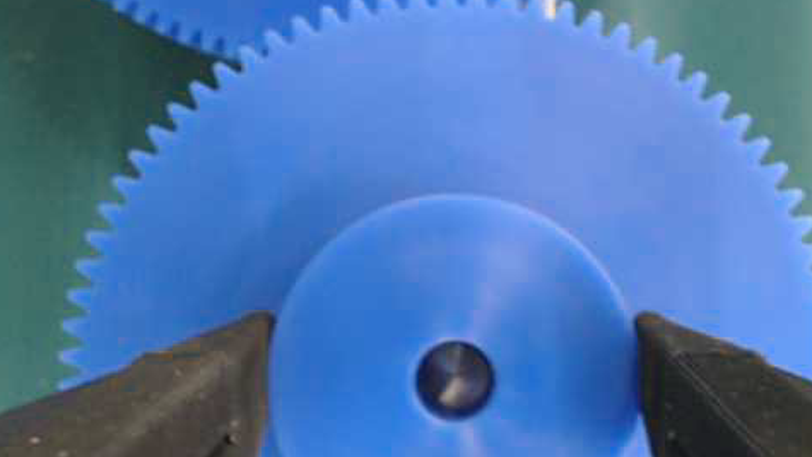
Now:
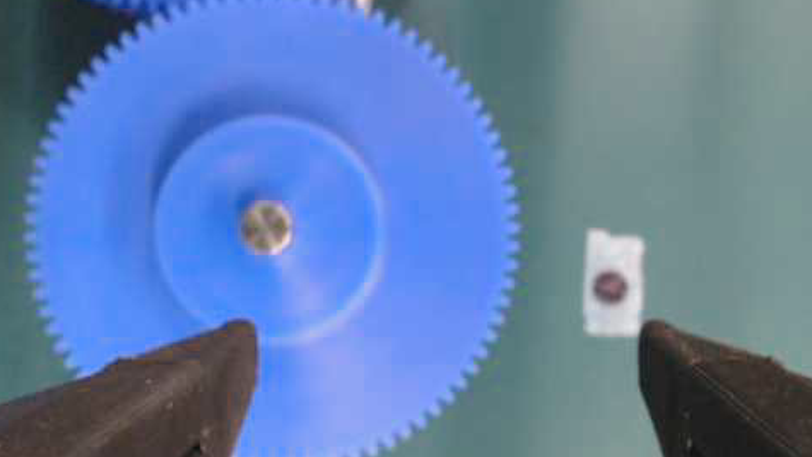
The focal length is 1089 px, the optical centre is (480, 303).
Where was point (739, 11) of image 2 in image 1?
out of view
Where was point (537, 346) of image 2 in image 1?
hidden
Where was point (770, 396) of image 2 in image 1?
on the gripper
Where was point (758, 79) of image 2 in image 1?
out of view
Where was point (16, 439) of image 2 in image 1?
on the gripper
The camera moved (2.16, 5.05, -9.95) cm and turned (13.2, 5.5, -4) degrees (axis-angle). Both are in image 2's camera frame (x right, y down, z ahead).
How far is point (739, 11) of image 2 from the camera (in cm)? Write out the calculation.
Match in image 1: out of view, so can't triangulate
Estimated depth ~ 34.6 cm
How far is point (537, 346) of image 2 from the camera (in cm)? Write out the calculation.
Match in image 1: hidden, so can't triangulate
Estimated depth ~ 33.1 cm
